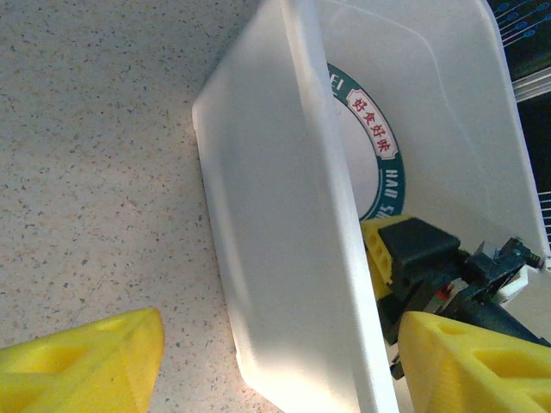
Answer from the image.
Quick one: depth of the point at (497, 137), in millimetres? Around 285mm.
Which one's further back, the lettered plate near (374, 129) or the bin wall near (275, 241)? The lettered plate.
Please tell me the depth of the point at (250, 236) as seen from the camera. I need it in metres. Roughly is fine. Around 0.23m.
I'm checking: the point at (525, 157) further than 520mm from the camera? No.
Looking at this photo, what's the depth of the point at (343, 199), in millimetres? Around 144mm.
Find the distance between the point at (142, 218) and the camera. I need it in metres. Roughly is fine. Around 0.27m.
